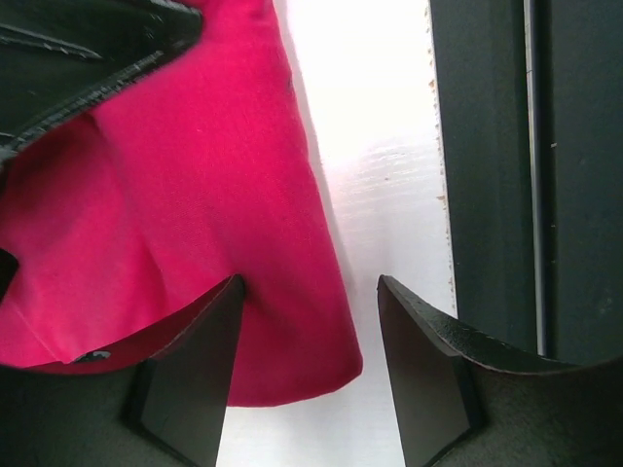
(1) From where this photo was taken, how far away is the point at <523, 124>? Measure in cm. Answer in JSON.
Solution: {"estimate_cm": 14.6}
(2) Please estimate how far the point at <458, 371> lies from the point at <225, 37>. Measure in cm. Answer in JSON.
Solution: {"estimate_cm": 13.6}
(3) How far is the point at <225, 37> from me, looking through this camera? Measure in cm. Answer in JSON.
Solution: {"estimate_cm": 14.0}
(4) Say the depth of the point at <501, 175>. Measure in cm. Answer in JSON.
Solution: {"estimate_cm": 15.2}
